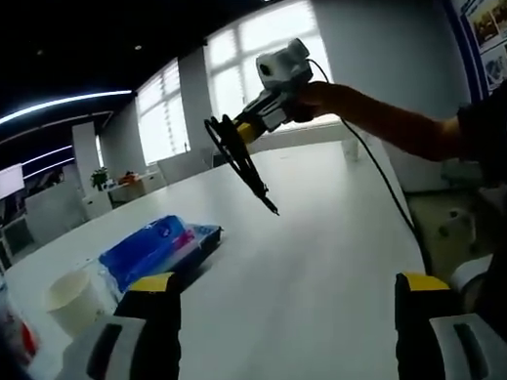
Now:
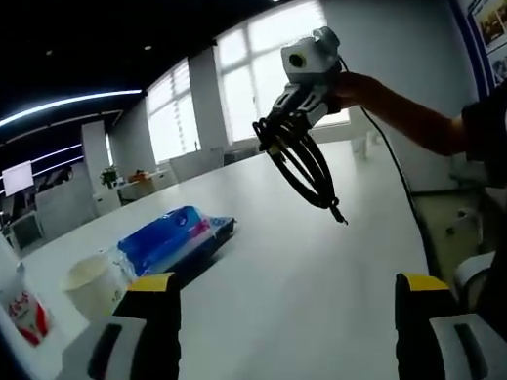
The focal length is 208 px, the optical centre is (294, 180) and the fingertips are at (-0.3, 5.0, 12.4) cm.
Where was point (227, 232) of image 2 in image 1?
[214, 242]
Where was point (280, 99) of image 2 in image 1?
[251, 103]
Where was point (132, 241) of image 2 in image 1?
[114, 255]
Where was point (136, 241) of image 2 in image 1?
[118, 255]
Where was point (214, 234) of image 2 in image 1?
[199, 245]
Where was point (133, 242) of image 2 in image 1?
[115, 256]
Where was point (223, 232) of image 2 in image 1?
[209, 241]
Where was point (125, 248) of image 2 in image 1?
[107, 262]
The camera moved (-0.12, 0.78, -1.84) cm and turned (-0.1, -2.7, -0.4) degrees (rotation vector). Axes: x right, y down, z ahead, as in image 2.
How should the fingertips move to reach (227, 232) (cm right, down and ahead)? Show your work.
Same point in image 1: (214, 242)
Lens distortion: small
With the camera's turn undone = (214, 242) rotated by (0.1, 2.7, 0.4) degrees = (225, 240)
Shift in y = 240 - 232 = 8 px, too small to triangulate
Depth ≈ 33.7 cm
Right of the camera ≈ -11.5 cm
Down from the camera ≈ 9.0 cm
Offset = (right, down, depth) - fingertips = (-11.5, 9.0, 33.7) - (-0.3, 5.0, 12.4) = (-11.2, 4.0, 21.3) cm
Between the fingers? no
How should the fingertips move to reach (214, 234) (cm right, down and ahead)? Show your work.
Same point in image 1: (199, 245)
Lens distortion: too large to triangulate
Depth ≈ 28.2 cm
Right of the camera ≈ -11.7 cm
Down from the camera ≈ 7.9 cm
Offset = (right, down, depth) - fingertips = (-11.7, 7.9, 28.2) - (-0.3, 5.0, 12.4) = (-11.4, 2.9, 15.8) cm
Between the fingers? no
